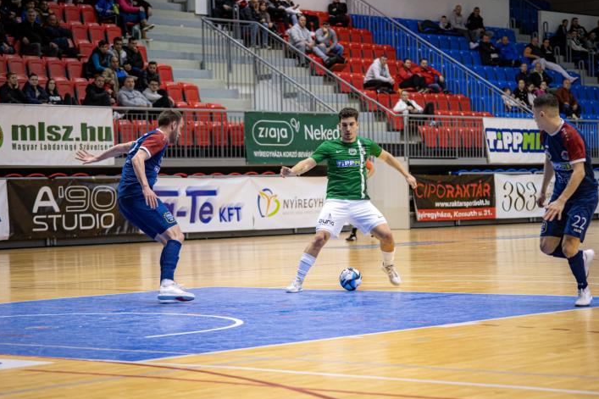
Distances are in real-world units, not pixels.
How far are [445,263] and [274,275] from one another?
2.95m

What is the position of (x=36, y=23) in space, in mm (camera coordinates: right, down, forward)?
(-6389, -4287, 25145)

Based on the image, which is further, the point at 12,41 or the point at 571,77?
the point at 571,77

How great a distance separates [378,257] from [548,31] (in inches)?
1014

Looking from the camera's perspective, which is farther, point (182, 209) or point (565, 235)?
point (182, 209)

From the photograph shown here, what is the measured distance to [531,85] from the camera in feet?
113

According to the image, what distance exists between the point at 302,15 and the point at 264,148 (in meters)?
6.90

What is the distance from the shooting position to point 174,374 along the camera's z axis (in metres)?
6.42

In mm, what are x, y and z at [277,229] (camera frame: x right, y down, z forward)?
(-573, 771, 26782)

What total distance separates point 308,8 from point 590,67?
41.0 ft

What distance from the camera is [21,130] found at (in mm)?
22289

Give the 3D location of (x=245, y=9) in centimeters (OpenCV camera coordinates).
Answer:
(-158, -552, 3002)

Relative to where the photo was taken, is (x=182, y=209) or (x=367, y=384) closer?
(x=367, y=384)

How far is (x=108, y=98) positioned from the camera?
23781 millimetres

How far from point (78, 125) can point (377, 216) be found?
12.4 meters

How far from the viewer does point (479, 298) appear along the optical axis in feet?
35.0

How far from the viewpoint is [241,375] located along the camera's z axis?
631cm

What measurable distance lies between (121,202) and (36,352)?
13.4 ft

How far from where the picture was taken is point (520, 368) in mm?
6370

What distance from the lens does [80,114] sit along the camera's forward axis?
75.3ft

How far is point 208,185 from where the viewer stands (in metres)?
25.2

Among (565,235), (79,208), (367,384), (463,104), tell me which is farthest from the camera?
(463,104)

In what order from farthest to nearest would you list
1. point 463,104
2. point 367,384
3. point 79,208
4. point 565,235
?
point 463,104, point 79,208, point 565,235, point 367,384
